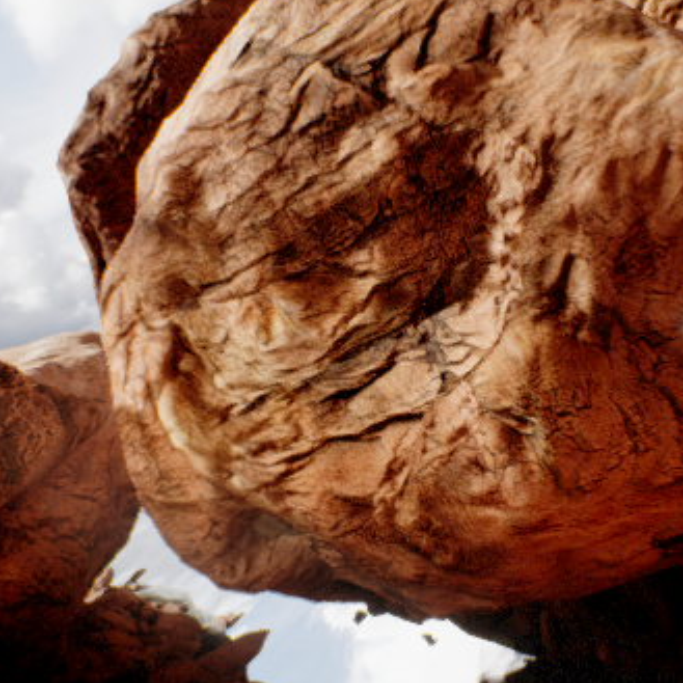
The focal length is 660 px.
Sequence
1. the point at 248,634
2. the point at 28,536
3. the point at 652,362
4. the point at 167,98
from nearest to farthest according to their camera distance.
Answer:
the point at 652,362
the point at 28,536
the point at 167,98
the point at 248,634

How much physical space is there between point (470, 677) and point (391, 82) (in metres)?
30.5

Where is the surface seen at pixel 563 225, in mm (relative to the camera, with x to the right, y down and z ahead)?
(6137, -3182, 17958)

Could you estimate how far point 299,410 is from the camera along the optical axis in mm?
20479

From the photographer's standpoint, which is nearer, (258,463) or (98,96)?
(258,463)

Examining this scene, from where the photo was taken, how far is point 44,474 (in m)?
38.4

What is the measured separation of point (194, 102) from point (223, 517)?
48.6 ft

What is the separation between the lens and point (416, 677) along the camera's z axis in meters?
37.4

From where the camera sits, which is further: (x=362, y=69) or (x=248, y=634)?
(x=248, y=634)

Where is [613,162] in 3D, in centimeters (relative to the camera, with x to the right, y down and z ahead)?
(726, -473, 1734)

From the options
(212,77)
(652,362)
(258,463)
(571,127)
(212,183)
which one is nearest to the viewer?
(652,362)

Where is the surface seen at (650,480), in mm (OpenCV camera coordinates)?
(8161, 3659, 16749)

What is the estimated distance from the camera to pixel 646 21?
1959 cm

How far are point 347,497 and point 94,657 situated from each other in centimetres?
3365

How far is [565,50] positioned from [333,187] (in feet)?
26.5

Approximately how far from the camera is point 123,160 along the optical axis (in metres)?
44.6

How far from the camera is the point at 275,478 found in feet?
68.5

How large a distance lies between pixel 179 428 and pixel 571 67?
1665cm

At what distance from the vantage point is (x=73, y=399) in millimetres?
40279

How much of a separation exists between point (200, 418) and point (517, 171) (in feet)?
41.7

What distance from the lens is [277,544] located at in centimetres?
2427

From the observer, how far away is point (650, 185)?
55.6 feet
